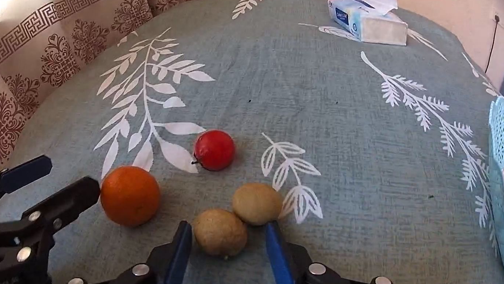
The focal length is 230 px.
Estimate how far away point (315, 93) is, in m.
0.19
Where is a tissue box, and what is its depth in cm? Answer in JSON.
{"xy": [368, 21], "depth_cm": 21.1}
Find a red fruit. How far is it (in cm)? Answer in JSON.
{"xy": [215, 150], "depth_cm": 14.8}
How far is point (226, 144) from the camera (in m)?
0.15
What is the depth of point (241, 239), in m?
0.11
